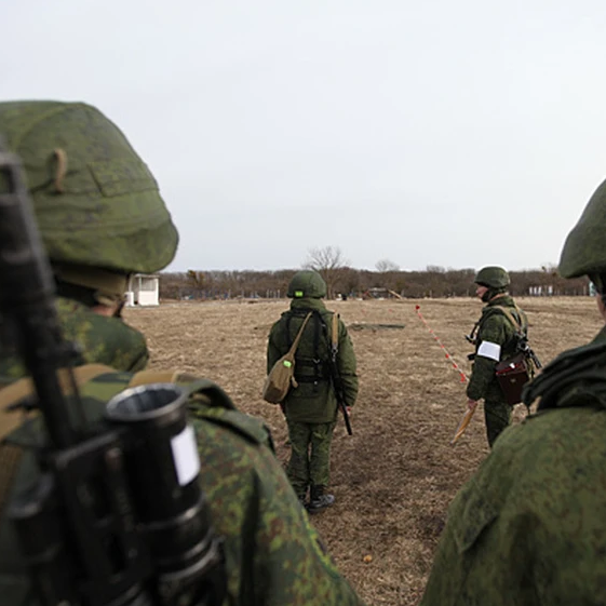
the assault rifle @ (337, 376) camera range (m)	4.67
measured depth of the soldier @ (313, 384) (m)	4.60
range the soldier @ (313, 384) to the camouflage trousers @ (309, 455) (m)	0.55
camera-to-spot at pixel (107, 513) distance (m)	1.39
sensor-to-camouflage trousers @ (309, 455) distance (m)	4.66
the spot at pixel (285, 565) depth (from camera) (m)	1.66
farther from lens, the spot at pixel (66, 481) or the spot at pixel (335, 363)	spot at pixel (335, 363)
